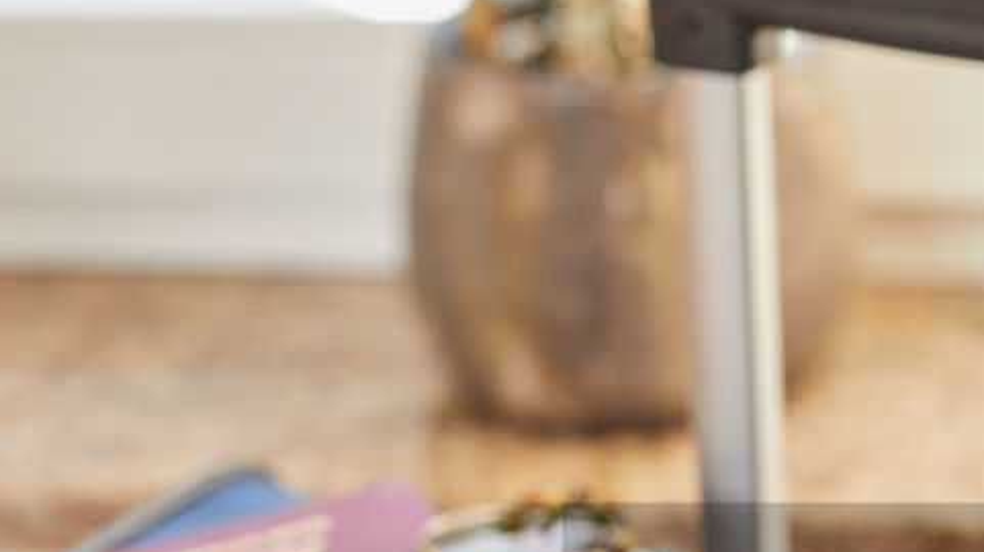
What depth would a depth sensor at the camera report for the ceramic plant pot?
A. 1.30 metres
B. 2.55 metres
A
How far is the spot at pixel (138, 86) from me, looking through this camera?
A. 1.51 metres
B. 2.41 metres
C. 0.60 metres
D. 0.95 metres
A
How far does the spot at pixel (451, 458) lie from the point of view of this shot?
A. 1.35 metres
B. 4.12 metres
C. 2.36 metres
A
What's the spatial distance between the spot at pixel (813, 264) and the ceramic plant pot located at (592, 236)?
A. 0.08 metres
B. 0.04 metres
A
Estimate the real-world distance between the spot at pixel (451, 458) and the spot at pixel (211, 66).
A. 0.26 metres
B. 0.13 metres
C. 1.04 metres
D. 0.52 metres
A
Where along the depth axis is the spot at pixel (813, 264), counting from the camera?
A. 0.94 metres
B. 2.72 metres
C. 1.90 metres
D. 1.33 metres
D
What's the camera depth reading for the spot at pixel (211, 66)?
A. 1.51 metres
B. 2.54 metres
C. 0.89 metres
A
